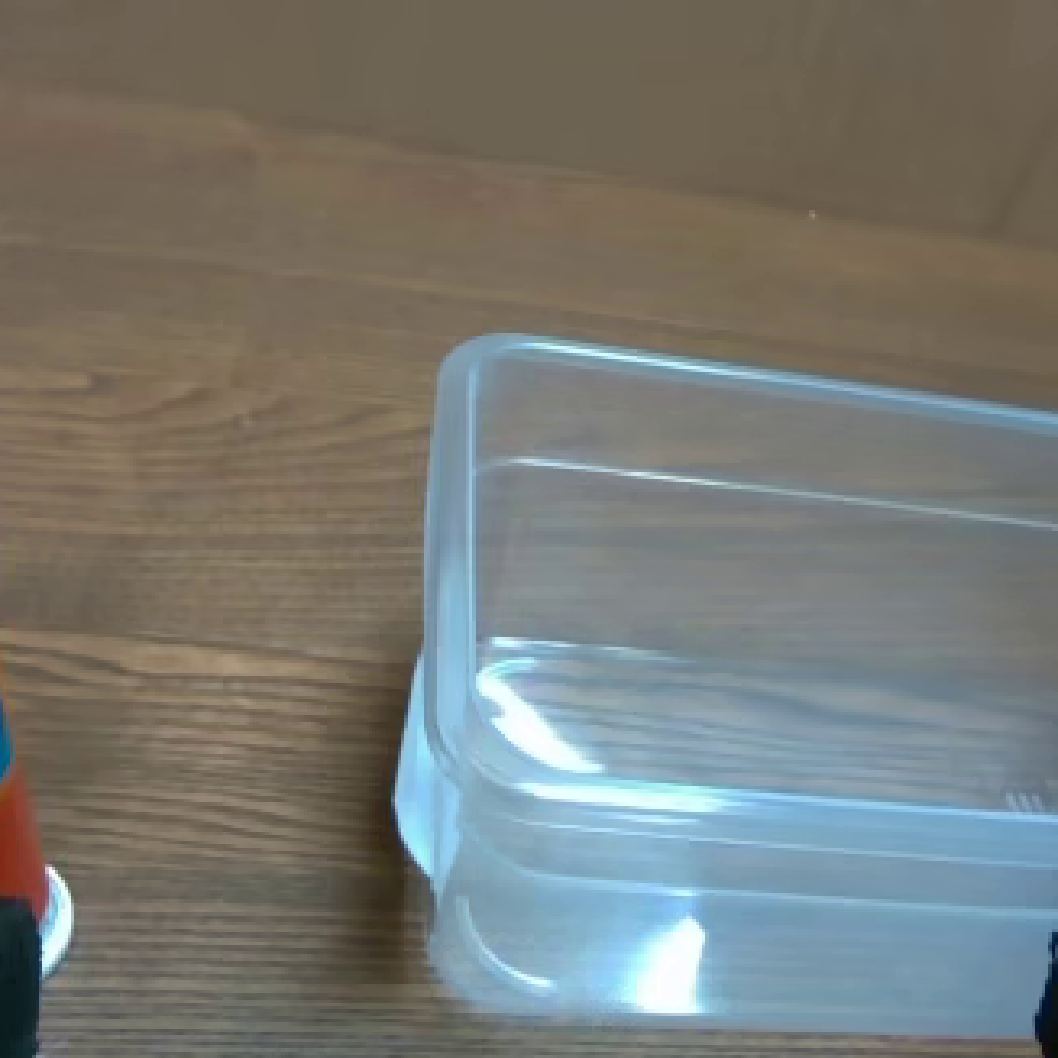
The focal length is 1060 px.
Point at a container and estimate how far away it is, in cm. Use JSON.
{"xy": [862, 713], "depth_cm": 32.4}
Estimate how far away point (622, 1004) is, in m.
0.238
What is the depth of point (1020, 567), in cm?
29.9
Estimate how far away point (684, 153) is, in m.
0.580
